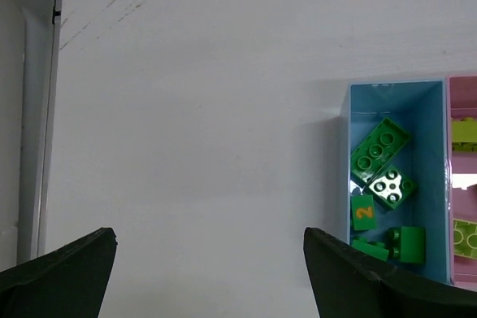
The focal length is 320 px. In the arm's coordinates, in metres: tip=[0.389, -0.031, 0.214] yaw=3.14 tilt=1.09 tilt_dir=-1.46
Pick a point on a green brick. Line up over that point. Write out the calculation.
Green brick: pixel (388, 138)
Going straight down, the gripper lands at: (254, 249)
Error right in the picture ≈ 0.137 m
Error up in the picture ≈ 0.105 m
Picture right, in the arm's axes = (cos(yaw), sin(yaw)) = (cos(3.14), sin(3.14)) = (-1.000, 0.002)
Picture up, in the arm's axes = (-sin(yaw), cos(yaw)) = (-0.002, -1.000)
Move = error right × picture right + error up × picture up = 0.137 × (-1.000, 0.002) + 0.105 × (-0.002, -1.000) = (-0.137, -0.105) m
Target = tip + move = (0.389, -0.031) + (-0.137, -0.105) = (0.252, -0.136) m
Length of the move = √((-0.137)² + (-0.105)²) = 0.173 m
Lined up to begin with (within 0.02 m)? 0.173 ≥ 0.02, so no
